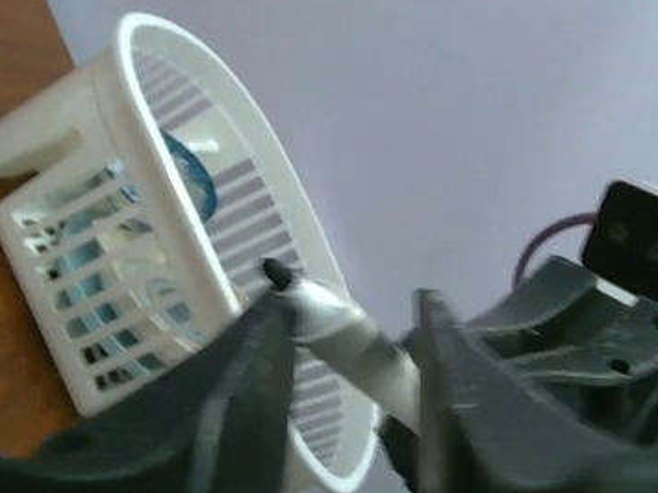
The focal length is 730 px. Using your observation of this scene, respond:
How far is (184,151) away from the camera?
27.62 inches

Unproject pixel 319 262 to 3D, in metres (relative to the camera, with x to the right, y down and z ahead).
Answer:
(-0.008, 0.016, 0.788)

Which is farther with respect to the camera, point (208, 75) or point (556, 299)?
point (208, 75)

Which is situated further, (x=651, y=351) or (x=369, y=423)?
(x=369, y=423)

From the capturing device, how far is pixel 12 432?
0.496 meters

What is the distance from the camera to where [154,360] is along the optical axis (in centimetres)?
53.5

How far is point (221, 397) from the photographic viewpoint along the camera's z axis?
9.1 cm

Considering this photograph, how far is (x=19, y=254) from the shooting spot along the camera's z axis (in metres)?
0.539

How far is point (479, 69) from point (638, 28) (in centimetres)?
16.7

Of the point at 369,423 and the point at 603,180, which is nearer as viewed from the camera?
the point at 369,423

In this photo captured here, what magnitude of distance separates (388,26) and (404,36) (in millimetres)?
21

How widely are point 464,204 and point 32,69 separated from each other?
0.447 meters

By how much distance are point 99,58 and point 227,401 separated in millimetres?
476

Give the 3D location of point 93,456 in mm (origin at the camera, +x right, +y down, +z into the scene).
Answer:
(-22, 20, 72)

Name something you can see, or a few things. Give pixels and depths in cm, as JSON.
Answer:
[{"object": "basket", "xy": [97, 136], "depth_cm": 50.5}]

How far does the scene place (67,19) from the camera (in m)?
0.862

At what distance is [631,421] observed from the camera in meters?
0.231

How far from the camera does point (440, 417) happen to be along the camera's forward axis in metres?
0.089
